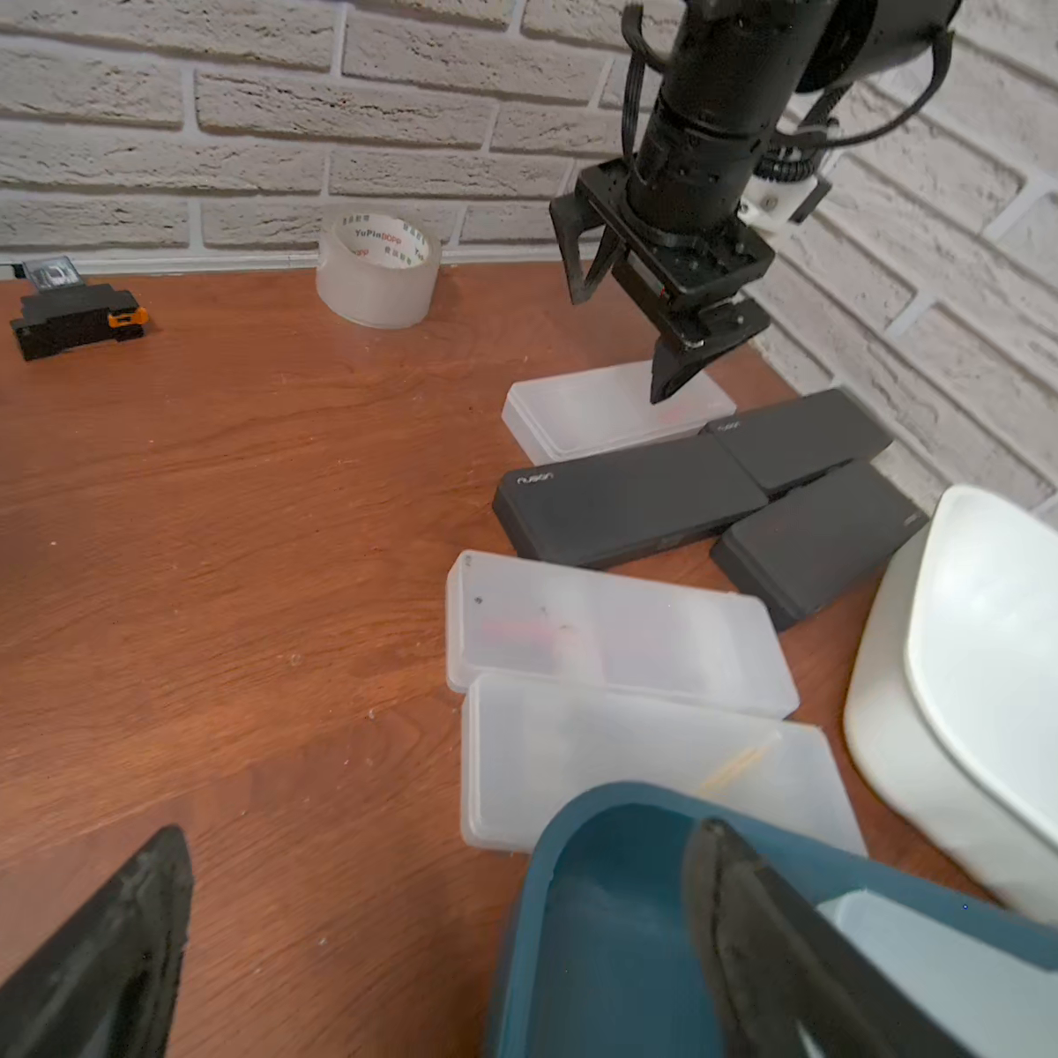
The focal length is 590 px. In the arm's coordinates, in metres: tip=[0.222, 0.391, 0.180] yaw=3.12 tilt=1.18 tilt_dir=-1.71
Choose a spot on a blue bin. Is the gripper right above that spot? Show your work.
Blue bin: pixel (600, 989)
Where the gripper would land: (323, 970)
Gap right in the picture ~ 0.110 m
Gap up in the picture ~ -0.004 m
Picture right, in the arm's axes = (cos(yaw), sin(yaw)) = (cos(3.12), sin(3.12)) = (-1.000, 0.022)
Picture up, in the arm's axes = (-sin(yaw), cos(yaw)) = (-0.022, -1.000)
Move = gap right * picture right + gap up * picture up = 0.110 * (-1.000, 0.022) + (-0.004) * (-0.022, -1.000) = (-0.110, 0.006) m
Target = tip + move = (0.222, 0.391) + (-0.110, 0.006) = (0.112, 0.397) m
Length of the move = sqrt((-0.110)**2 + 0.006**2) = 0.110 m
Lined up (within 0.02 m)? 0.110 >= 0.02, so no
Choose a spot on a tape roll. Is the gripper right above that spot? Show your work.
Tape roll: pixel (383, 299)
Where the gripper would land: (323, 970)
Gap right in the picture ~ -0.012 m (measured parallel to the ground, though from here the point appears right of the landing spot)
Gap up in the picture ~ 0.394 m
Picture right, in the arm's axes = (cos(yaw), sin(yaw)) = (cos(3.12), sin(3.12)) = (-1.000, 0.022)
Picture up, in the arm's axes = (-sin(yaw), cos(yaw)) = (-0.022, -1.000)
Move = gap right * picture right + gap up * picture up = -0.012 * (-1.000, 0.022) + 0.394 * (-0.022, -1.000) = (0.003, -0.394) m
Target = tip + move = (0.222, 0.391) + (0.003, -0.394) = (0.225, -0.003) m
Length of the move = sqrt(0.003**2 + (-0.394)**2) = 0.394 m
Lined up (within 0.02 m)? 0.394 >= 0.02, so no
